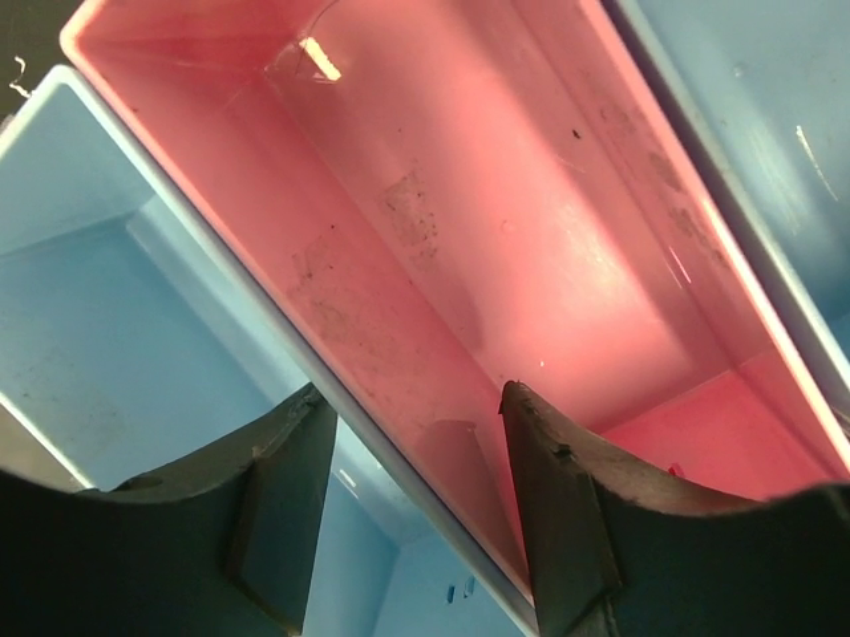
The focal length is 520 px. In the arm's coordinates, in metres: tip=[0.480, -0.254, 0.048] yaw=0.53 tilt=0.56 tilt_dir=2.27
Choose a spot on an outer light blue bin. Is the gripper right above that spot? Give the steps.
Outer light blue bin: pixel (142, 345)
Where the gripper would land: (420, 390)
Offset right in the image ≈ -0.085 m
Offset up in the image ≈ 0.009 m
Image right, in the arm's axes = (cos(yaw), sin(yaw)) = (cos(0.53), sin(0.53)) = (0.863, 0.506)
Image up, in the arm's axes = (-sin(yaw), cos(yaw)) = (-0.506, 0.863)
Move = offset right * image right + offset up * image up = -0.085 * (0.863, 0.506) + 0.009 * (-0.506, 0.863) = (-0.078, -0.035) m
Target = tip + move = (0.480, -0.254) + (-0.078, -0.035) = (0.402, -0.289) m
Length of the move = sqrt((-0.078)^2 + (-0.035)^2) = 0.085 m
Lined up (within 0.02 m)? 0.085 >= 0.02, so no
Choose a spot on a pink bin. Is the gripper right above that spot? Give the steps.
Pink bin: pixel (456, 185)
Where the gripper would land: (420, 390)
Offset right in the image ≈ 0.007 m
Offset up in the image ≈ 0.056 m
Image right, in the arm's axes = (cos(yaw), sin(yaw)) = (cos(0.53), sin(0.53)) = (0.863, 0.506)
Image up, in the arm's axes = (-sin(yaw), cos(yaw)) = (-0.506, 0.863)
Move = offset right * image right + offset up * image up = 0.007 * (0.863, 0.506) + 0.056 * (-0.506, 0.863) = (-0.022, 0.052) m
Target = tip + move = (0.480, -0.254) + (-0.022, 0.052) = (0.458, -0.202) m
Length of the move = sqrt((-0.022)^2 + 0.052^2) = 0.056 m
Lined up (within 0.02 m)? 0.056 >= 0.02, so no
